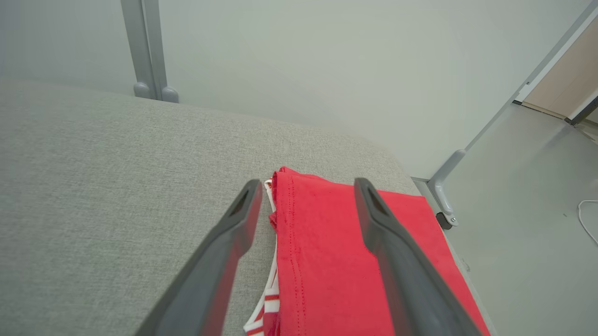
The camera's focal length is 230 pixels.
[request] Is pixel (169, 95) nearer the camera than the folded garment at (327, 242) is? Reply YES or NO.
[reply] NO
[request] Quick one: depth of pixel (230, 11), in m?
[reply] It's roughly 0.497 m from the lens.
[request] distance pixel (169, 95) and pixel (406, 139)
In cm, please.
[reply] Close to 72.9 cm.
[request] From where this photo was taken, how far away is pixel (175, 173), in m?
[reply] 0.245 m, roughly.
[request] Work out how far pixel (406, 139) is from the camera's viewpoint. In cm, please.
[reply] That's 76.6 cm.
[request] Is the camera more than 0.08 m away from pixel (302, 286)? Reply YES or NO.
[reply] YES
